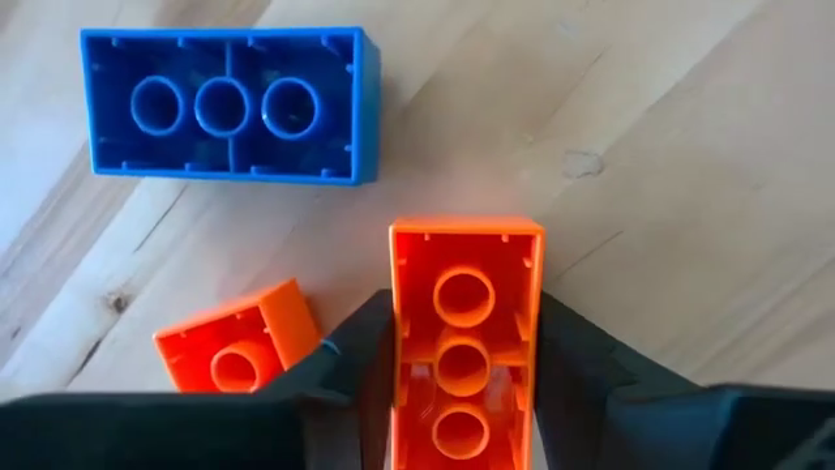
In a mirror-image copy of the picture, is the blue block at 242,105 farther left than the orange block at 465,260? Answer in JSON.
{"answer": "no"}

If the image were flipped top to bottom before planning, on which side, right or left, would the blue block at 242,105 appear? Answer in JSON.
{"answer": "left"}

